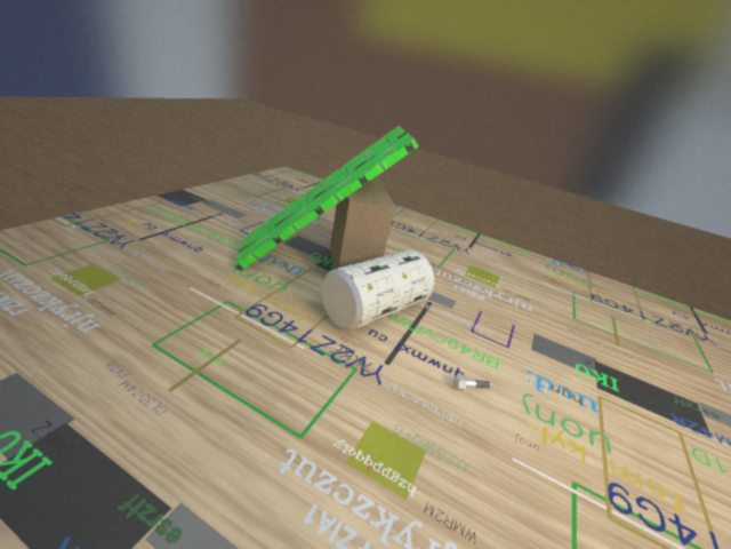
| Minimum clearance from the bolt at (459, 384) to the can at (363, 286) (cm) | 9.4 cm |
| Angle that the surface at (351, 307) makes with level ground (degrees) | 89° |
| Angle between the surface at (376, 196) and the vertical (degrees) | 90° |
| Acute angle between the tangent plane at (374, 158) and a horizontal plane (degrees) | 44° |
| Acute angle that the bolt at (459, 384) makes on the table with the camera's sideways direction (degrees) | 4° |
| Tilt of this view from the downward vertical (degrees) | 60° |
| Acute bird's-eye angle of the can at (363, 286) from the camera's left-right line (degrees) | 41° |
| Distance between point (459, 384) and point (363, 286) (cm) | 12.9 cm |
